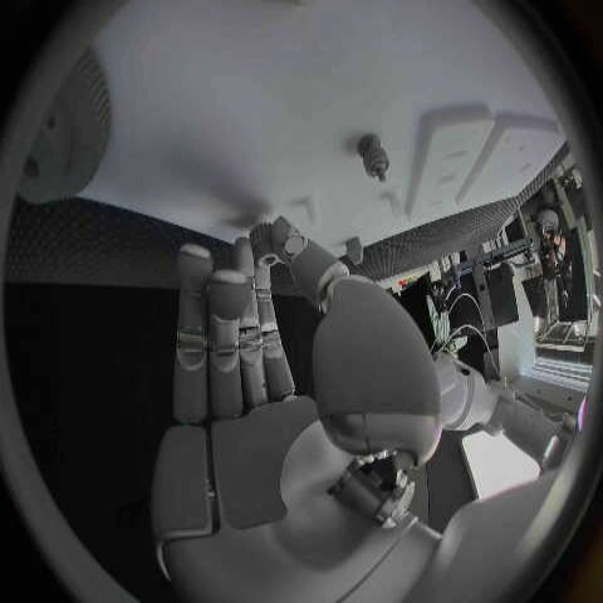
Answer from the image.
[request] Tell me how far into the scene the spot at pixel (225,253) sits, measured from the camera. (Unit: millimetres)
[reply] roughly 162 mm
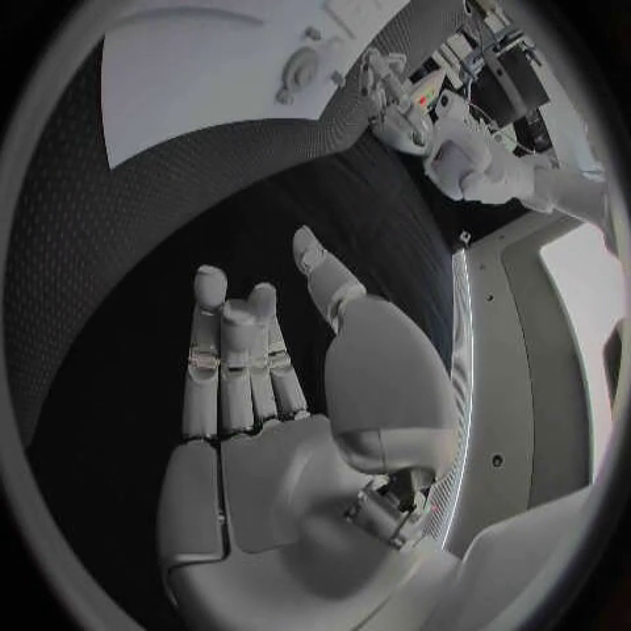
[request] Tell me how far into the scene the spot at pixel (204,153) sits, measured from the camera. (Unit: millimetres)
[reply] roughly 173 mm
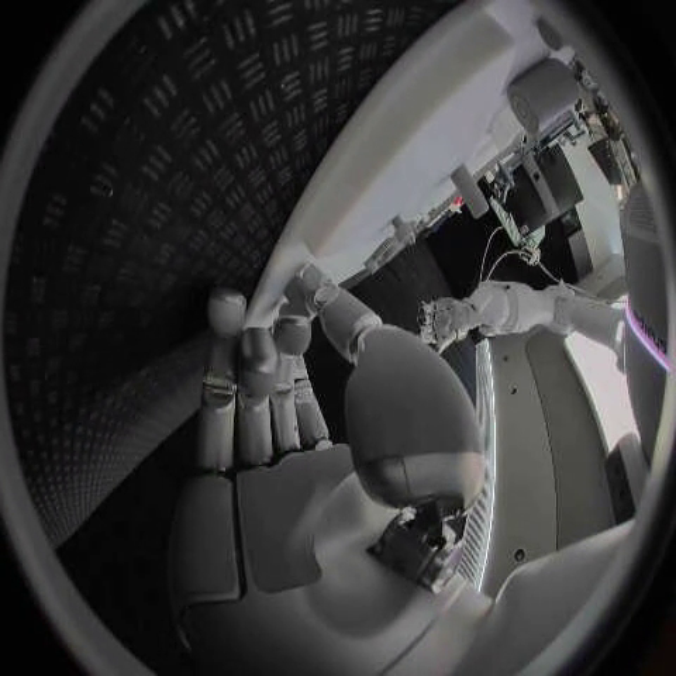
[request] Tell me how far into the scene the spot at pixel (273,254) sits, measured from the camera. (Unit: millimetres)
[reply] roughly 88 mm
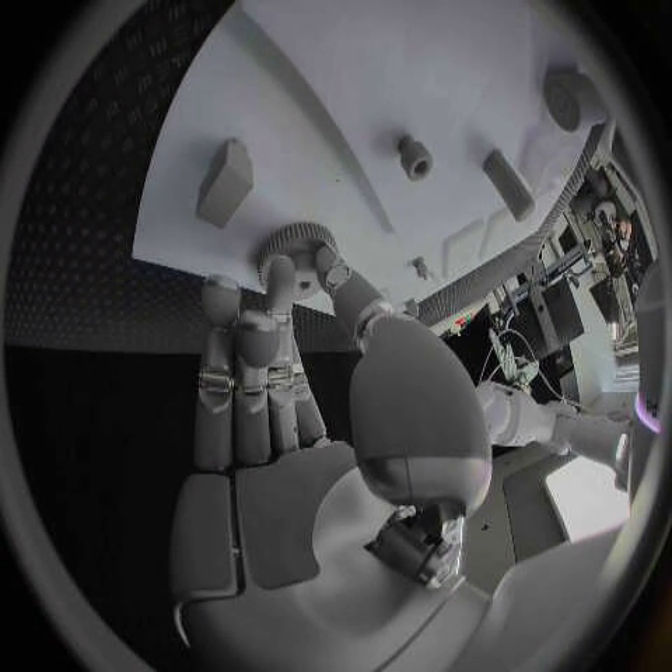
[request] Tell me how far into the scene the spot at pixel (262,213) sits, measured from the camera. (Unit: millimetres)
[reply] roughly 94 mm
